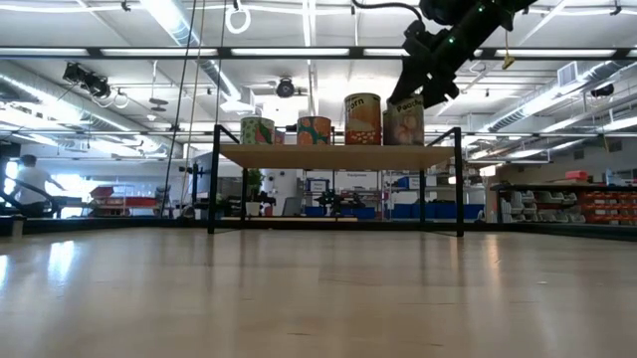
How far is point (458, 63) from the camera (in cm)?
54.3
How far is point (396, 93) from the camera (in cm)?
55.7
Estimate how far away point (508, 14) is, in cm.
49.8
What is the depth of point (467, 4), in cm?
54.6
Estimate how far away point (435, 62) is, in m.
0.498
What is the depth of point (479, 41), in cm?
52.8
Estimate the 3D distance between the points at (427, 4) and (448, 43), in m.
0.093
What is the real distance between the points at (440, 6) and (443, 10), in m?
0.009
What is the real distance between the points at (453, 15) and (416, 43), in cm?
11.5
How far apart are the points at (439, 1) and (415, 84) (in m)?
0.154
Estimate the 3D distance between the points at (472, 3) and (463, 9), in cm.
2.3
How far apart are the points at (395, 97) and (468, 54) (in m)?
0.135
